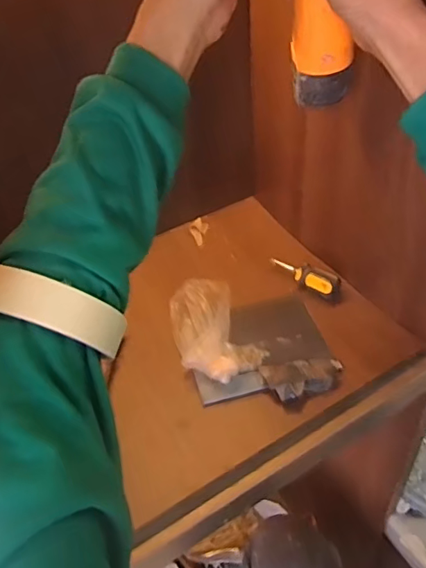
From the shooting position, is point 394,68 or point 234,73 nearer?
point 394,68

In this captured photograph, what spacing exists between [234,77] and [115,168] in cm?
37.2

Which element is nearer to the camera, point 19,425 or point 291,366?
point 19,425

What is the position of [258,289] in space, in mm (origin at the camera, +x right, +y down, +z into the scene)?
(53, 7, 597)

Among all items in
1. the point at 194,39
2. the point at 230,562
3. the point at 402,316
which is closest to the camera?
the point at 194,39

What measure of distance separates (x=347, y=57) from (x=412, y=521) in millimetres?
671

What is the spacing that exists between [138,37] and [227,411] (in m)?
0.322

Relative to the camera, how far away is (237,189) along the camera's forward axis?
2.268ft

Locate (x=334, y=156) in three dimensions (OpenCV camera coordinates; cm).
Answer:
(12.4, -13.0, 52.1)

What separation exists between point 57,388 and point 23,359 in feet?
0.076

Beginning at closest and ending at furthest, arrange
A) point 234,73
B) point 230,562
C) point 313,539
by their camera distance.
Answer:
point 234,73
point 313,539
point 230,562

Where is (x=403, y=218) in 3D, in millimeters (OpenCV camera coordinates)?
(177, -61, 475)

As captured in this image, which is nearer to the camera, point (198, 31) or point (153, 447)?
point (198, 31)

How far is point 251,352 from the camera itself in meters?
0.516

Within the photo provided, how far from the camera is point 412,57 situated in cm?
32.5

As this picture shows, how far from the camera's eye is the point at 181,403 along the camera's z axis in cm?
49.3

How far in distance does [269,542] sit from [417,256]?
18.93 inches

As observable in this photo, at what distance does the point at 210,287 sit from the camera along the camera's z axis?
0.560 metres

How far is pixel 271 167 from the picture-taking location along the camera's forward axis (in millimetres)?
641

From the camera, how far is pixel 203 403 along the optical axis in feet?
1.603

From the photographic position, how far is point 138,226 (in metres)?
0.322

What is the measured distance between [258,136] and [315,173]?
11.3cm

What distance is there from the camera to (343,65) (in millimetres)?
395
